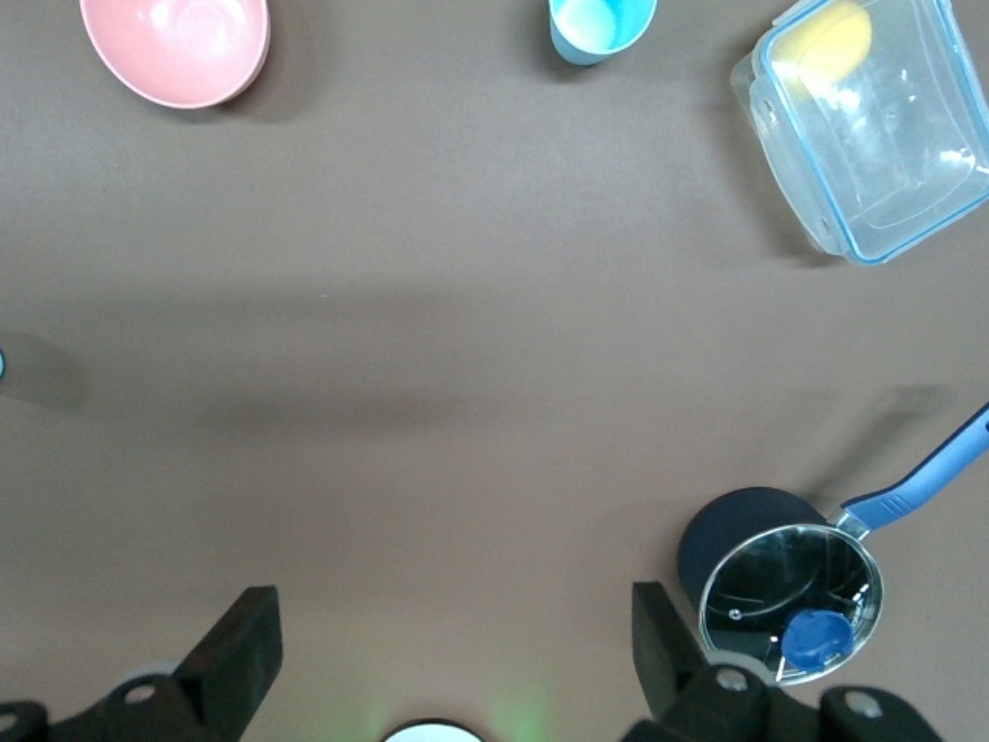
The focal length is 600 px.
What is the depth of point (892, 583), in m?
0.64
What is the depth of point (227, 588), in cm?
62.7
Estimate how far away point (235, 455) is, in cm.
58.7
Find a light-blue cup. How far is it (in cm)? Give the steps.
Position in the image: (589, 30)
Edges: (550, 33), (643, 33)
Span in the image = 643 - 550 = 93 px
True span: about 7.0 cm
Distance = focal length * true span / span in the image = 600 * 7.0 / 93 = 45.2 cm
